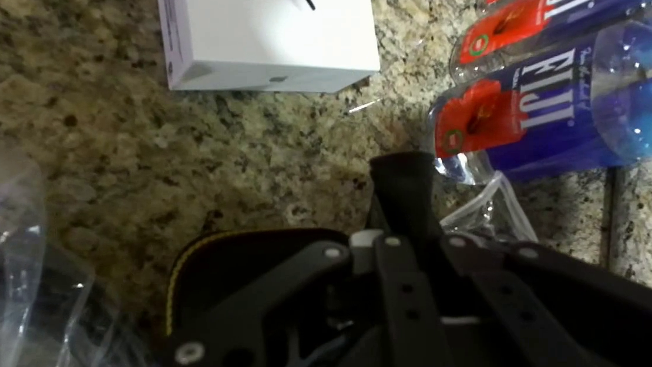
The camera is separated from the black pouch seen at (224, 271) by 172 millimetres.
Comparing the spot at pixel (64, 192) with the spot at pixel (469, 361), the object at greater depth is the spot at pixel (64, 192).
The depth of the spot at pixel (588, 68) is 213 millimetres.
From the camera's viewpoint, the closer of the spot at pixel (402, 114) and the spot at pixel (2, 236) is the spot at pixel (2, 236).
The spot at pixel (591, 92) has a depth from the camera of 211 millimetres.
Taking depth into account, the spot at pixel (588, 68) and the black pouch seen at (224, 271) are 197 millimetres apart.
The picture puts the spot at pixel (363, 25) at a depth of 223 millimetres.
